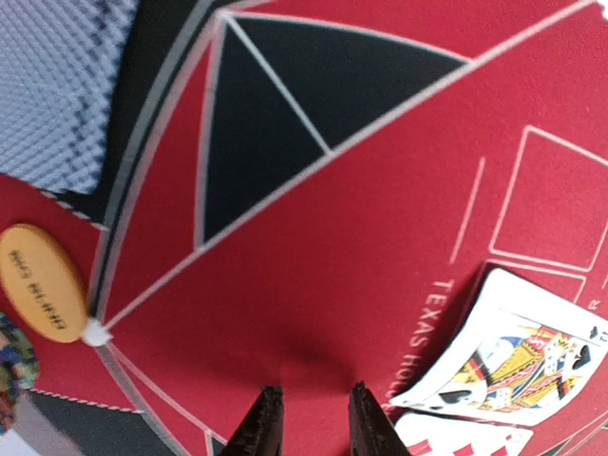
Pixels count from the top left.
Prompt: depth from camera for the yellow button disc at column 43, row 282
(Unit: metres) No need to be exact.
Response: Around 0.08m

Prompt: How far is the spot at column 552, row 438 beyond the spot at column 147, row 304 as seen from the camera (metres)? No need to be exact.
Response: Around 0.03m

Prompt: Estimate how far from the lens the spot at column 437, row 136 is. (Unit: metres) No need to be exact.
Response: Around 0.07m

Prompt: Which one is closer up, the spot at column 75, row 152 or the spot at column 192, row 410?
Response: The spot at column 75, row 152

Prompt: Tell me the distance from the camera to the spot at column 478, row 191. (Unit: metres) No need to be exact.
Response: Around 0.07m

